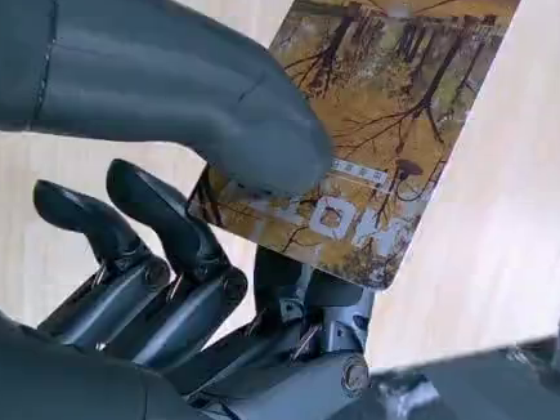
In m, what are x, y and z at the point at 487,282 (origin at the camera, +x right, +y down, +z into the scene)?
(0.181, 0.064, 0.470)

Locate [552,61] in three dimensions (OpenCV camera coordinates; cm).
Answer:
(21.6, -11.8, 43.1)

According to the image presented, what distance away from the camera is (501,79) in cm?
40.6

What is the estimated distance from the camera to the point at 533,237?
1.599ft

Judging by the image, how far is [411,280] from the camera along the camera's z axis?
0.418 m

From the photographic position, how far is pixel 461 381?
4.946 ft

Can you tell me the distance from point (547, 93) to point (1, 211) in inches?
15.66

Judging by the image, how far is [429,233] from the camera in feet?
1.356

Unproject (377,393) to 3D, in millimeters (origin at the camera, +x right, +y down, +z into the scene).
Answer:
(299, 559, 1642)

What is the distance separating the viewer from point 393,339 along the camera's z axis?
1.407 ft

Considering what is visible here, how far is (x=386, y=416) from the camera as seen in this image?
1.694 metres

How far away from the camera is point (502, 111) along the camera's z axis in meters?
0.416

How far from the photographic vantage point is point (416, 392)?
1724 mm
